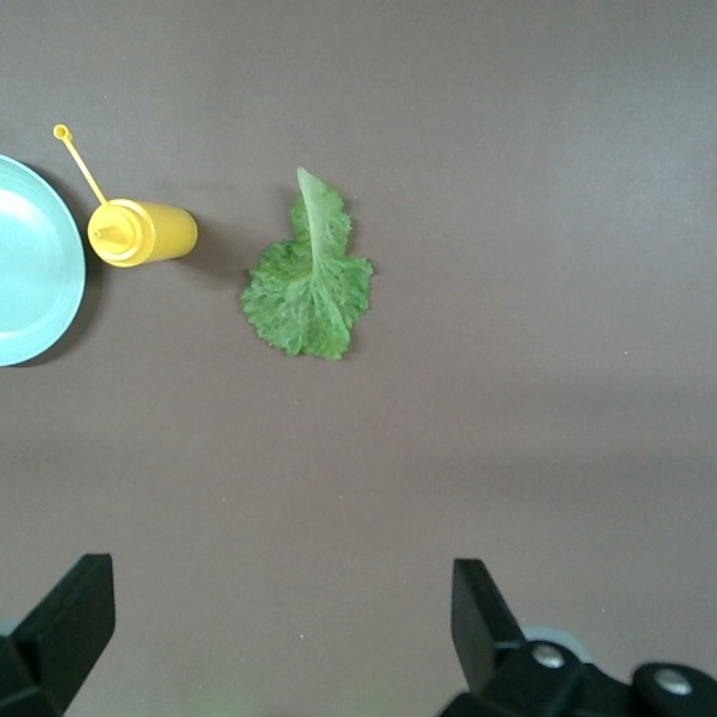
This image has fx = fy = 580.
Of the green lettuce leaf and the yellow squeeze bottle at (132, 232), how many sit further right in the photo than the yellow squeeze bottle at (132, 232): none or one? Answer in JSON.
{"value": "one"}
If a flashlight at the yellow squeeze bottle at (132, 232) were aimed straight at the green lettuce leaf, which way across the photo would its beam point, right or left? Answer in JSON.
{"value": "right"}
